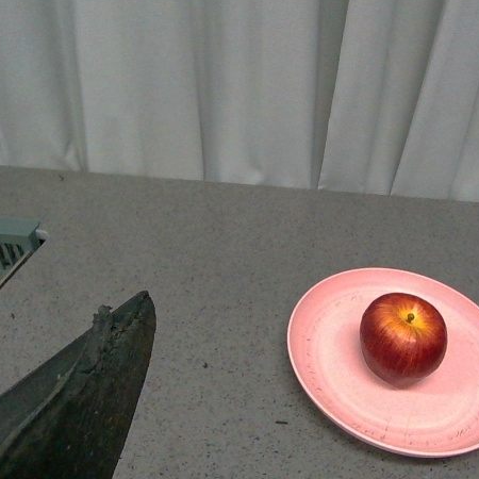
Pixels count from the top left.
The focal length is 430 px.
Scanning the camera image from right to left, does the apple show up later than the gripper? Answer: No.
Which vertical line of a 3x3 composition grid lies closer to the apple: left or right? Answer: Right.
After a pan to centre the plate @ (456, 410) that stops halfway, on which side of centre does the plate @ (456, 410) remain, right or left? Answer: Right.
